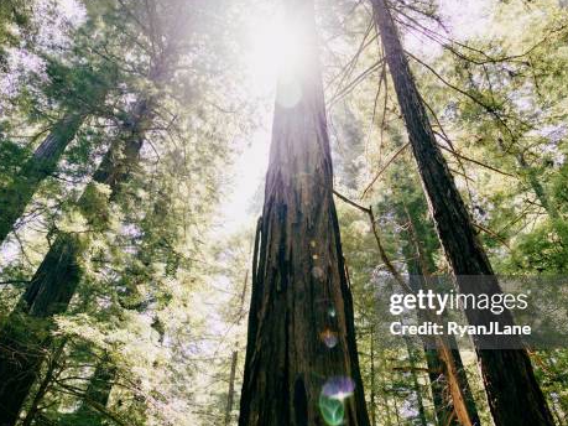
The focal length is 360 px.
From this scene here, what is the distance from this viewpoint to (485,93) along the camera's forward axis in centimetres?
511

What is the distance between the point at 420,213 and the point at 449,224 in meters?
7.62

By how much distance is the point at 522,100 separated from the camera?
30.2 feet

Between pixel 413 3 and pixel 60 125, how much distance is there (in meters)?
6.28

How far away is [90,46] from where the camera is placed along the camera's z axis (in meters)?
6.76

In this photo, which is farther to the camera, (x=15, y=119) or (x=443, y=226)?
(x=15, y=119)

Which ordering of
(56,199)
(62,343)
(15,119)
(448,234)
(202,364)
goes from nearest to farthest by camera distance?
1. (448,234)
2. (62,343)
3. (56,199)
4. (15,119)
5. (202,364)

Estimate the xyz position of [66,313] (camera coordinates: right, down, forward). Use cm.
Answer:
(-265, 124, 453)

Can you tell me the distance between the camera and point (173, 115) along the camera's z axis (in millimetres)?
7426

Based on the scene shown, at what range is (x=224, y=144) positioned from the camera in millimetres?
8520

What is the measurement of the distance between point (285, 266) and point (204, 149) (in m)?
7.10

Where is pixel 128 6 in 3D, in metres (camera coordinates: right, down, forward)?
(-3.05, -4.05, 7.47)

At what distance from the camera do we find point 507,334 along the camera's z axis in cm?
263

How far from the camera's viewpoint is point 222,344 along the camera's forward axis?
34.1 feet

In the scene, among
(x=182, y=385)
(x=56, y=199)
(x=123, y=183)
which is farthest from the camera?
(x=182, y=385)

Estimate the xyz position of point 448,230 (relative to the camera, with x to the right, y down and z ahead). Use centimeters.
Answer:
(156, 17, 329)

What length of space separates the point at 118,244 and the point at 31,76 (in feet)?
9.35

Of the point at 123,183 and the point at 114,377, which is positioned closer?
the point at 114,377

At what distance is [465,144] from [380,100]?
69.5 inches

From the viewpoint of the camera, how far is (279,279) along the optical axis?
4.65ft

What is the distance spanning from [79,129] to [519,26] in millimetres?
7094

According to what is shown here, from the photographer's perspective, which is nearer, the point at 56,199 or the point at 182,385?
the point at 56,199

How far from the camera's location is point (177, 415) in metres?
4.75
